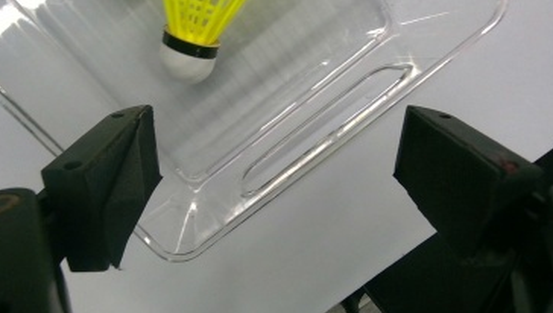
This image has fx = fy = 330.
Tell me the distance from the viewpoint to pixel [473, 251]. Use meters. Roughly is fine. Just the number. 0.08
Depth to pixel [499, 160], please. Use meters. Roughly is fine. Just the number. 0.07
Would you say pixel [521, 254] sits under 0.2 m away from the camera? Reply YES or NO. YES
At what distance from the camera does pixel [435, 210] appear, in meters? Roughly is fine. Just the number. 0.09
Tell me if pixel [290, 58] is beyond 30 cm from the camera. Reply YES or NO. NO
